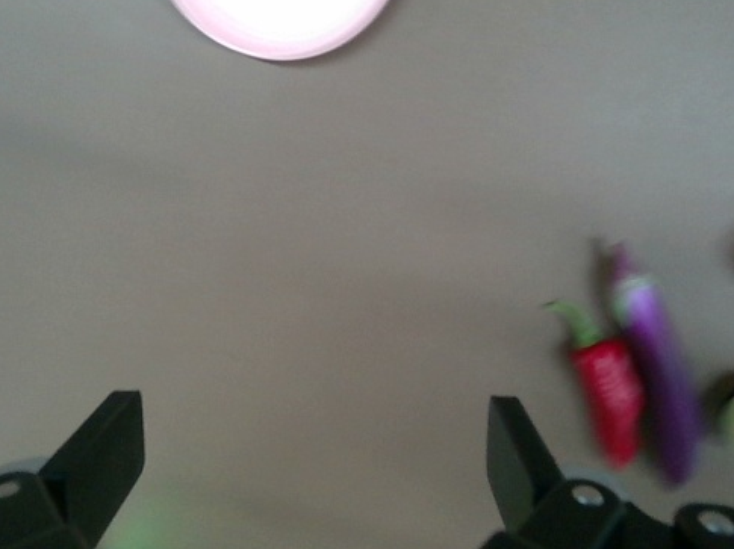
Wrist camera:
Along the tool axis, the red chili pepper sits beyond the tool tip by 13.3 inches.
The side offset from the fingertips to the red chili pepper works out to 8.9 inches to the right.
